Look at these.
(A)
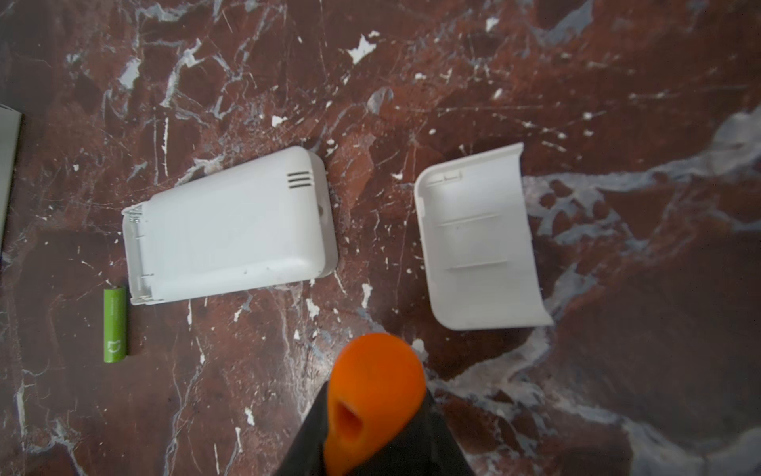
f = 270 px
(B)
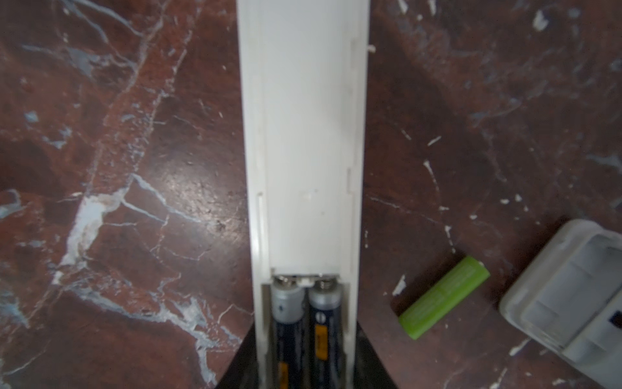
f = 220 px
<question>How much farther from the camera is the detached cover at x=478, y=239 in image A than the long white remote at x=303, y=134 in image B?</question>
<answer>43mm</answer>
